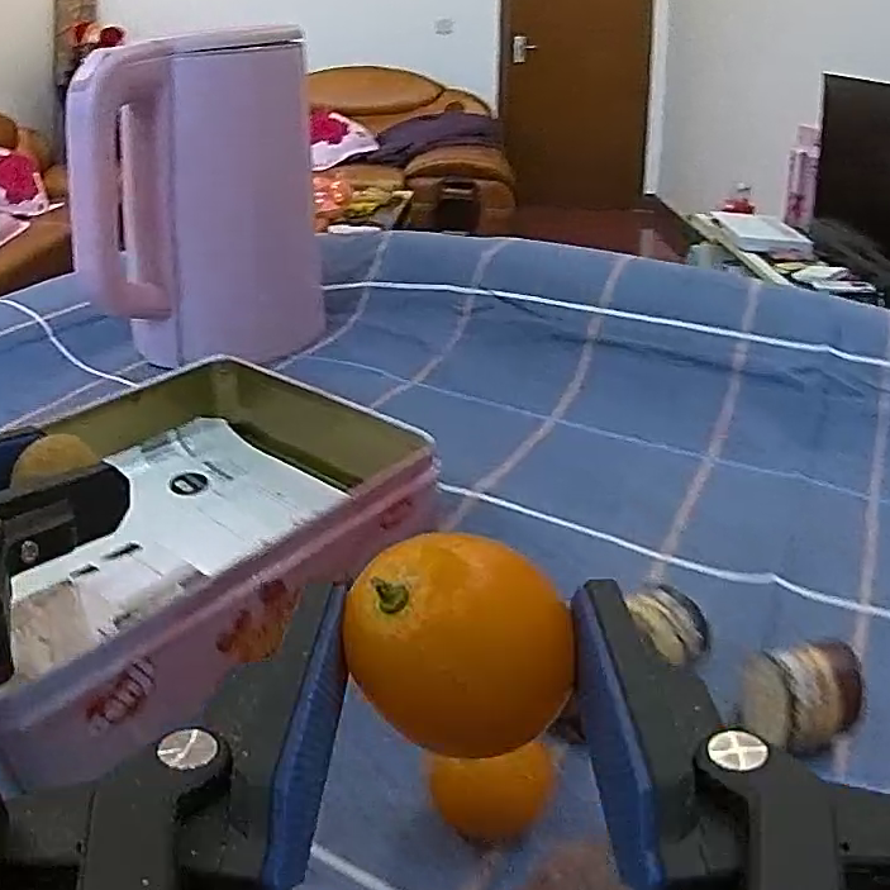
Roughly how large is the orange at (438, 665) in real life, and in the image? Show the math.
Physical span ≈ 3.1 cm
Edges: (385, 718), (536, 568)
Span in pixels = √((536 - 385)² + (718 - 568)²) = 213 px
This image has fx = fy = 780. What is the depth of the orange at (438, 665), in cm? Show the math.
Distance = focal length · physical span / span in pixels = 780 · 3.1 / 213 = 11.4 cm
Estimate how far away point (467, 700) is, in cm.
10.2
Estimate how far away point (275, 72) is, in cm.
43.6
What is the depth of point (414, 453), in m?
0.29
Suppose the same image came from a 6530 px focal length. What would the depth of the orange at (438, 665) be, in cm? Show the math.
Distance = focal length · physical span / span in pixels = 6530 · 3.1 / 213 = 95.0 cm
